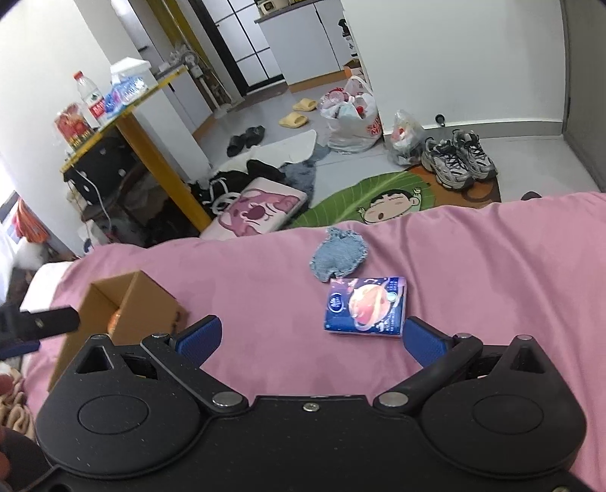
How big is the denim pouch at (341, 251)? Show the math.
Actual size ≈ 6.2 cm
Edges: (325, 282), (353, 231)
Size in the image = sqrt((353 - 325)^2 + (282 - 231)^2) = 58 px
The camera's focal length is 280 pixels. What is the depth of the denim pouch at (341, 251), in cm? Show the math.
Depth = focal length * actual size / size in the image = 280 * 6.2 / 58 = 29.9 cm
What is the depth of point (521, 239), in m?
0.218
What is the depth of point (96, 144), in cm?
95.7
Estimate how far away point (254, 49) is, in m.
2.251
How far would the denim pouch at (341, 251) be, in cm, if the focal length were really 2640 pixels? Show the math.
Depth = focal length * actual size / size in the image = 2640 * 6.2 / 58 = 282.2 cm
